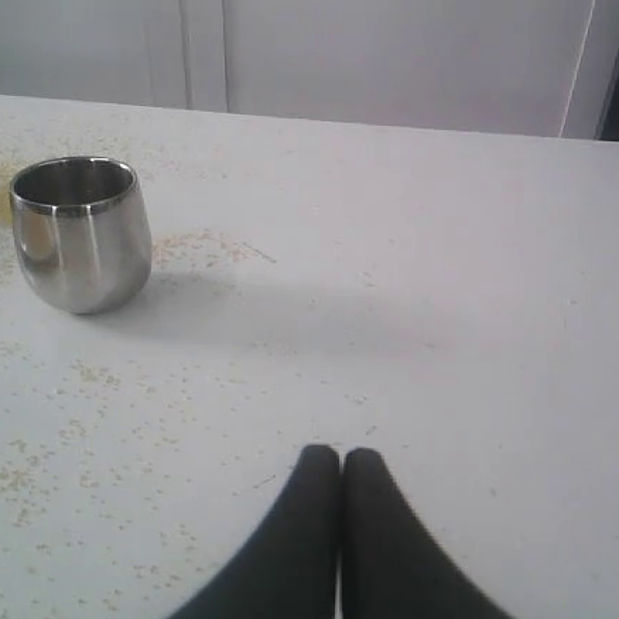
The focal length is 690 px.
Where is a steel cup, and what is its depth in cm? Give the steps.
Position in the image: (82, 233)
Edges: (70, 157), (93, 314)
Apparent span = sqrt((93 - 70)^2 + (314 - 157)^2) = 159 px
True span: about 9.6 cm
Distance from the camera = focal length * true span / apparent span = 690 * 9.6 / 159 = 41.7 cm
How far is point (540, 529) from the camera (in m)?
0.317
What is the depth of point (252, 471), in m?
0.339
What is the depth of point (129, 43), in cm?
98.2
